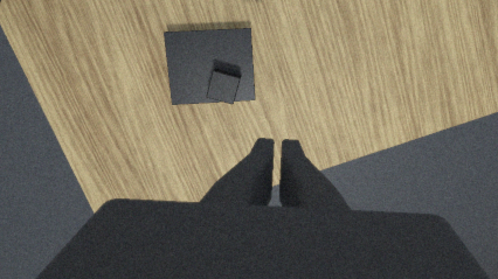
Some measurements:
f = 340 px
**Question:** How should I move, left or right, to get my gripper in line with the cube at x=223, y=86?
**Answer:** left

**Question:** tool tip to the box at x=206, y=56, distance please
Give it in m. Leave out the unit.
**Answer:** 0.276

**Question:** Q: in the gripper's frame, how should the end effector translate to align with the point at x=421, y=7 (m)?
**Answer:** right by 0.175 / up by 0.064

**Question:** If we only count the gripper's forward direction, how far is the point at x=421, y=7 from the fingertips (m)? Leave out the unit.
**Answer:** 0.316

